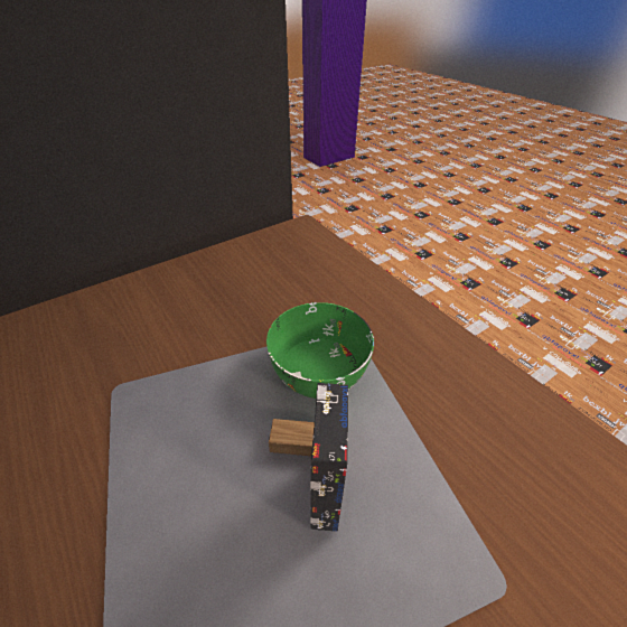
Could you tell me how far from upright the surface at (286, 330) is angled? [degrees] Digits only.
15
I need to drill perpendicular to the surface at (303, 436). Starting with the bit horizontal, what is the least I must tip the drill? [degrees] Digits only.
90
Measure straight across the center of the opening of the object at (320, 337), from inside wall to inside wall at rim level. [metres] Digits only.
0.126
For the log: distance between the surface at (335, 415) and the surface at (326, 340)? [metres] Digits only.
0.244
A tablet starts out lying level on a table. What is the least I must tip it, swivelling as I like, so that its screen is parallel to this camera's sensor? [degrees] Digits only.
47
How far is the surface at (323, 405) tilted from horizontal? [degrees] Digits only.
1
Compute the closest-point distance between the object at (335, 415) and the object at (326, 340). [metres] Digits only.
0.062
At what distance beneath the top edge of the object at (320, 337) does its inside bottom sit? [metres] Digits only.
0.053
